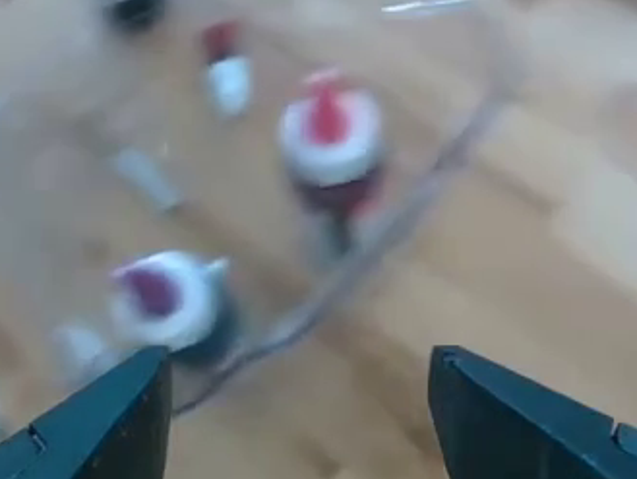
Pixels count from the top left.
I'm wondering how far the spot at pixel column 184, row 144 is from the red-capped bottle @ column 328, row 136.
15.3 cm
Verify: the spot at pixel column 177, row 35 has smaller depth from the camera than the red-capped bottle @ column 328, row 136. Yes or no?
No
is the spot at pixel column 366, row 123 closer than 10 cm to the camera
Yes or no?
No
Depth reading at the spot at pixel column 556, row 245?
28.5 cm
